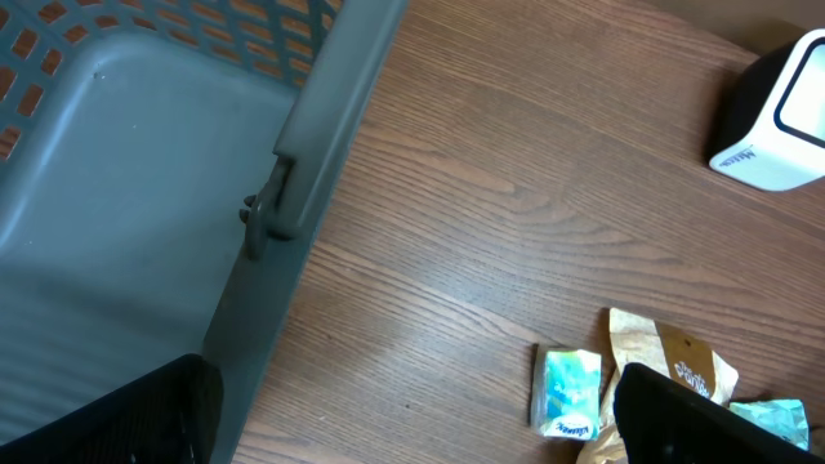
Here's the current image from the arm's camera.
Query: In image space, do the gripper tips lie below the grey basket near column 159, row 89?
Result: Yes.
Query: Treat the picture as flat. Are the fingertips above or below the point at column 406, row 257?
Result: In the picture, the fingertips are below the point at column 406, row 257.
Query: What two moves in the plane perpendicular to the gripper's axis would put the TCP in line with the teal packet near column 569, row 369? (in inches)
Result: It's 5.2in to the right and 7.4in down in the gripper's frame.
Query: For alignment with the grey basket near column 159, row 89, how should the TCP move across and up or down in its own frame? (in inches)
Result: To center the grey basket near column 159, row 89 on the tool axis, the gripper moves 8.4in to the left and 1.1in up.
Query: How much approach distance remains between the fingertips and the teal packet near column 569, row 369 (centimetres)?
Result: 19.7cm more.
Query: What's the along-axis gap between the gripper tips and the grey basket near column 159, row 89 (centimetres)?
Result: Close to 29.5cm.
